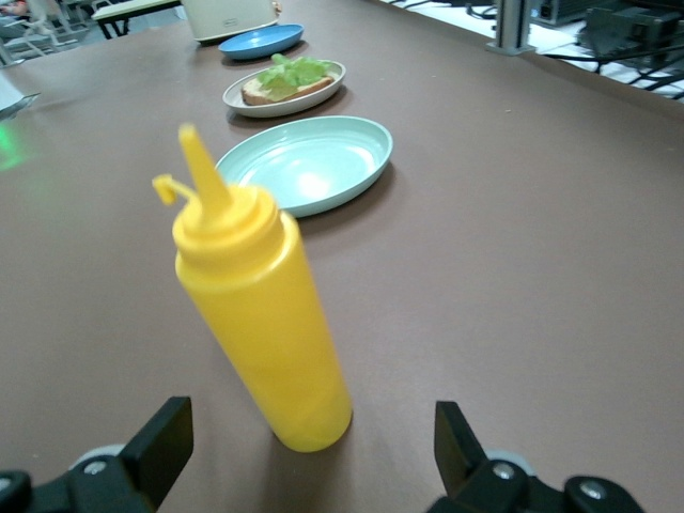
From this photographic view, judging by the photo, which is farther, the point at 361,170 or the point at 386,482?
the point at 361,170

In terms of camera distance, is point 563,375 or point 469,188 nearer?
point 563,375

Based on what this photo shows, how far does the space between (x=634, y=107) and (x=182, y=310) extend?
0.518 m

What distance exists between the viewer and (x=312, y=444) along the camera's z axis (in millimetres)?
220

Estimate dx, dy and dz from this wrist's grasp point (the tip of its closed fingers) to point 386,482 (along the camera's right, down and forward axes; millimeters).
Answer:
(32, 55, 46)

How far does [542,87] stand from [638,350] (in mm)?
421

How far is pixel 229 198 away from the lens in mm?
141

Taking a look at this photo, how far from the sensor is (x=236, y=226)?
0.446 ft

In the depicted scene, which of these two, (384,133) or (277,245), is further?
(384,133)

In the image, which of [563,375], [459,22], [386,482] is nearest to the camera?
[386,482]

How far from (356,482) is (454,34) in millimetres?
817

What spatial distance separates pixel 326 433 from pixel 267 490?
1.73 inches

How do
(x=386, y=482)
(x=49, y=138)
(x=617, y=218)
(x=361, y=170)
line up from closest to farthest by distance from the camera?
(x=386, y=482) → (x=617, y=218) → (x=361, y=170) → (x=49, y=138)

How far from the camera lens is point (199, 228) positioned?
136mm

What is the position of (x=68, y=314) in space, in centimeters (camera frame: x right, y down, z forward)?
(-24.0, 4.9, 35.7)

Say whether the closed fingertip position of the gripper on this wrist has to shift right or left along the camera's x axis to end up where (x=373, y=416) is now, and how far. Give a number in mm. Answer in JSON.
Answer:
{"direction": "right", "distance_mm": 28}

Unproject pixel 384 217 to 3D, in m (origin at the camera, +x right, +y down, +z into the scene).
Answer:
(0.036, -0.037, 0.382)

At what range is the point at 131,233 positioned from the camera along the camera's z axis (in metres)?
0.440

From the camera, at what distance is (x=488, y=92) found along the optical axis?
557mm

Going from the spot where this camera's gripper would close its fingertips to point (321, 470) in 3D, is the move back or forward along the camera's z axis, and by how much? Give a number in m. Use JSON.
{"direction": "forward", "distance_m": 0.057}

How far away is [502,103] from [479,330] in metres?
0.370

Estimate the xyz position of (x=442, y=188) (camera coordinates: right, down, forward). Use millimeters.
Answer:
(96, -68, 402)

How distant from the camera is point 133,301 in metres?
0.355

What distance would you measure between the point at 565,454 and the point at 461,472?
0.124 meters

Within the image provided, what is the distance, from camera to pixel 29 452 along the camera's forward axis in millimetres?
261

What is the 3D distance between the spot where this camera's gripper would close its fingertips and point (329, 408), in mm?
44

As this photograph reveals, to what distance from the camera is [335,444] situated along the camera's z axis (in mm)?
229
